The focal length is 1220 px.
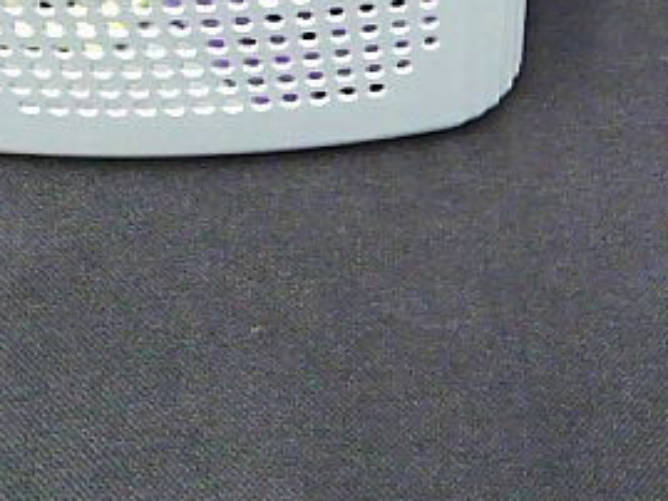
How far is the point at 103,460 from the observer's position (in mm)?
391

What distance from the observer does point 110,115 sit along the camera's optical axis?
16.92 inches

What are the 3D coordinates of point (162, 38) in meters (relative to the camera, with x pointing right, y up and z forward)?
(-0.055, 0.068, 0.394)

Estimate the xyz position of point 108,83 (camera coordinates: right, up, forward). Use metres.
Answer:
(-0.075, 0.056, 0.414)

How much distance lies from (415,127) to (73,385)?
144 mm

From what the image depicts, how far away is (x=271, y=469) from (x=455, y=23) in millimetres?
152

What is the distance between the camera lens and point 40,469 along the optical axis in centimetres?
39.3

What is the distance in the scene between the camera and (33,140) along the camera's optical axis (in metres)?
0.448

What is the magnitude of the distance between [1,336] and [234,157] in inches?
3.91

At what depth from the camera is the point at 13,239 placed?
0.443 metres

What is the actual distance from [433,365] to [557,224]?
68 mm

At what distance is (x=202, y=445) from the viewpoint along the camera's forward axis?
38.9 centimetres

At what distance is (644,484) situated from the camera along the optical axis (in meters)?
0.364

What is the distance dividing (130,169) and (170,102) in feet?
0.145

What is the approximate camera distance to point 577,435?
0.375 metres

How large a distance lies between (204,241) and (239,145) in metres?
0.037

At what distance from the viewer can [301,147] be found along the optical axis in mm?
443

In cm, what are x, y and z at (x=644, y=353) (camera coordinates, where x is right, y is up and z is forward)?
(9.9, -3.3, 38.8)
